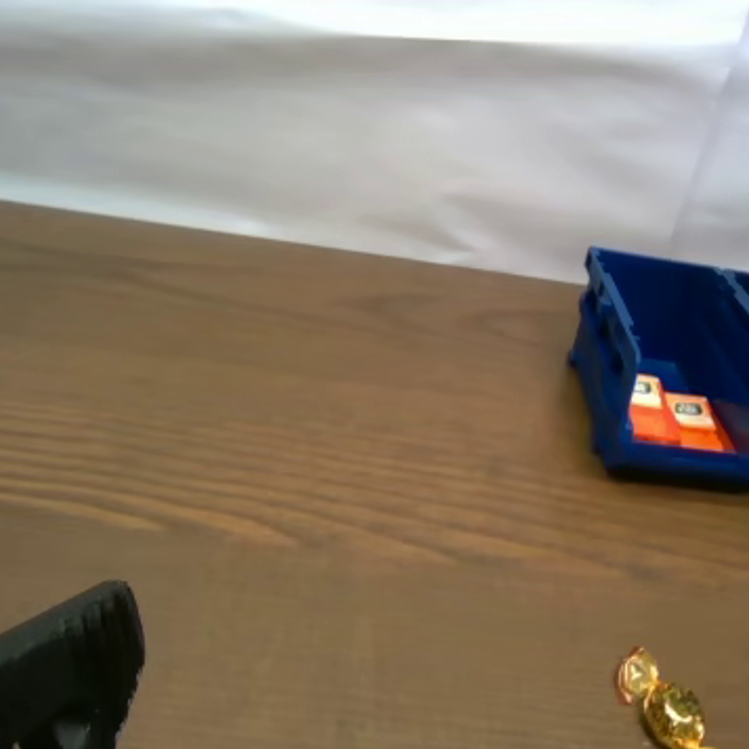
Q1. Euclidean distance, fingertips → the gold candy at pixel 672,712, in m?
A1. Approximately 0.21 m.

